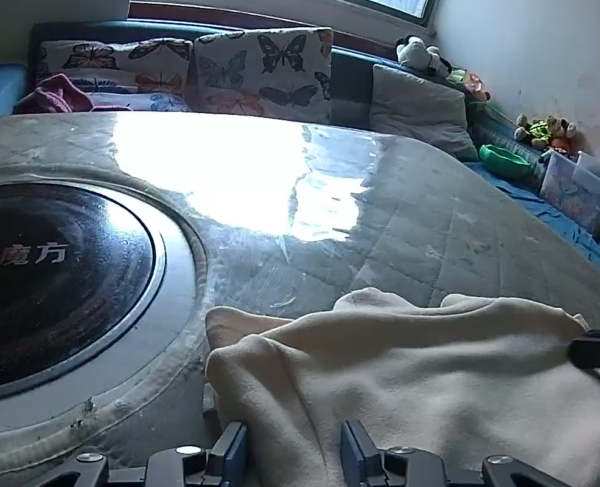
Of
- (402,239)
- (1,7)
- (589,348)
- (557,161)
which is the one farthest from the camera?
(557,161)

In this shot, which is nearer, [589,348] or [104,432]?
[104,432]

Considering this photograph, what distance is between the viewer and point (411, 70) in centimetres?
223.6

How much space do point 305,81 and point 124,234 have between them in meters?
1.748

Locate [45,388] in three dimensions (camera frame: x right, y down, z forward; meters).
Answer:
(-0.108, 0.057, 0.162)

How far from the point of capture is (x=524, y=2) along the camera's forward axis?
215.7cm

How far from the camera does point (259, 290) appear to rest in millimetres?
257

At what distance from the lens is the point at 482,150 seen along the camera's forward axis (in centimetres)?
207.5

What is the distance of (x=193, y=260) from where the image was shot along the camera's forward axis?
0.271m

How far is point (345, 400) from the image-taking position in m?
0.162

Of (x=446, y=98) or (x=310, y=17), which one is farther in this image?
(x=310, y=17)

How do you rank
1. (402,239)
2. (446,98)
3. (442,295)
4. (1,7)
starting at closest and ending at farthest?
(442,295), (402,239), (1,7), (446,98)

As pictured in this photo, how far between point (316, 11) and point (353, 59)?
0.744 m

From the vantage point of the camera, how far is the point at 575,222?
1774 mm

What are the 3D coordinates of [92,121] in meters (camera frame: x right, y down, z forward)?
(-0.238, -0.152, 0.476)

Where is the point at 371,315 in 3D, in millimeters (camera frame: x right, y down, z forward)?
(33, 33, 202)

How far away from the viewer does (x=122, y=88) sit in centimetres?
152.1

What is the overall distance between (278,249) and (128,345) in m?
0.133

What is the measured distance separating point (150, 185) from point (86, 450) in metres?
0.245

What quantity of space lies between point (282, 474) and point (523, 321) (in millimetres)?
168

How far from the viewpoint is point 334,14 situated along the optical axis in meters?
2.569

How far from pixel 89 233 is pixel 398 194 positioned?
31.0 cm

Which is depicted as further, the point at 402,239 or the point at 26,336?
the point at 402,239
